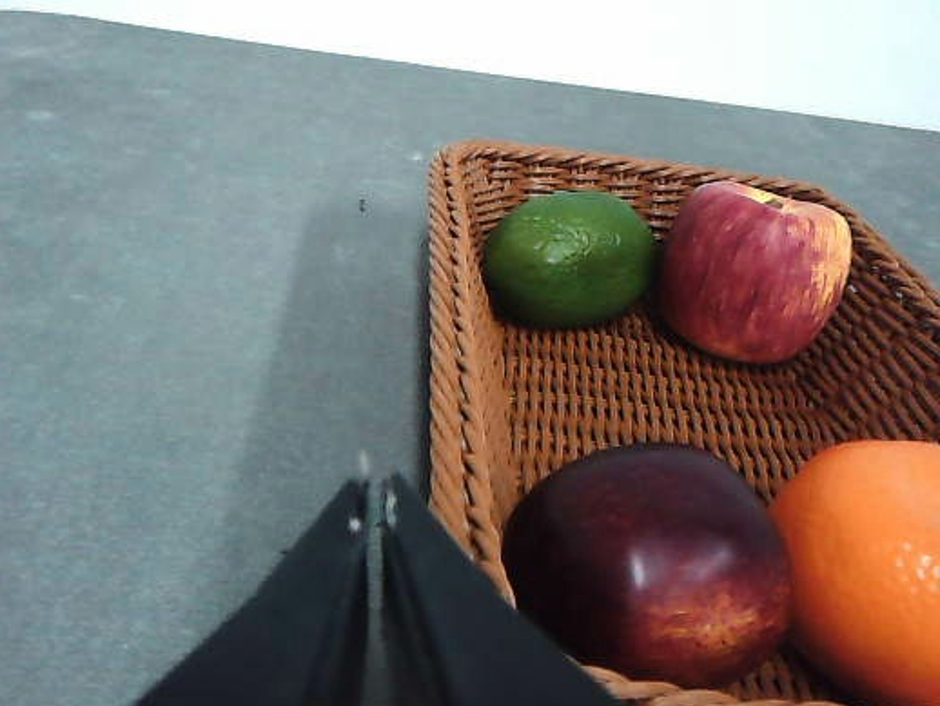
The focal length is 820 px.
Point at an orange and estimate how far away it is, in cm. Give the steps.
Position in the image: (866, 567)
Opposite edges: (855, 441), (855, 688)
Span in the image = 688 - 441 = 247 px
True span: about 6.5 cm
Distance = focal length * true span / span in the image = 820 * 6.5 / 247 = 21.6 cm
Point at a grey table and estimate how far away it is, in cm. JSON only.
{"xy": [51, 342], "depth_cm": 33.6}
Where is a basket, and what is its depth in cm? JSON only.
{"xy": [454, 396], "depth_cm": 23.2}
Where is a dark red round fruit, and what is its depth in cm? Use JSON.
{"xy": [648, 559], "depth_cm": 19.0}
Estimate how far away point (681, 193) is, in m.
0.400
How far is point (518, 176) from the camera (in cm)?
40.1
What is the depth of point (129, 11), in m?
0.706
